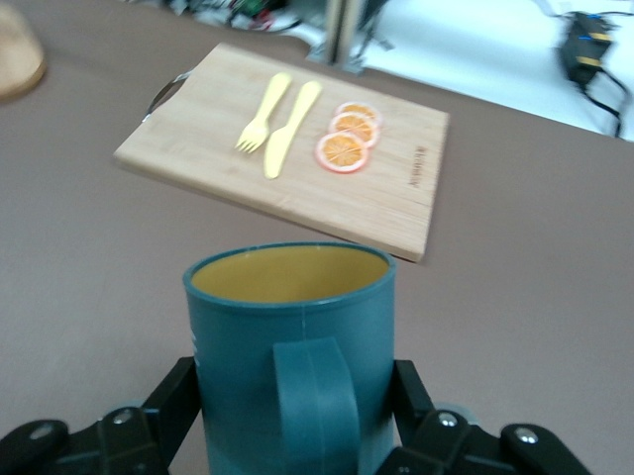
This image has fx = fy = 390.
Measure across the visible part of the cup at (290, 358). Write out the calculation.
True size ≈ 6.6 cm
Edges: (194, 358), (393, 358)
Size in pixels = 393 - 194 = 199 px
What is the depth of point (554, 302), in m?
0.375
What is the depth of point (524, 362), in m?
0.335
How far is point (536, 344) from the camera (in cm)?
34.6
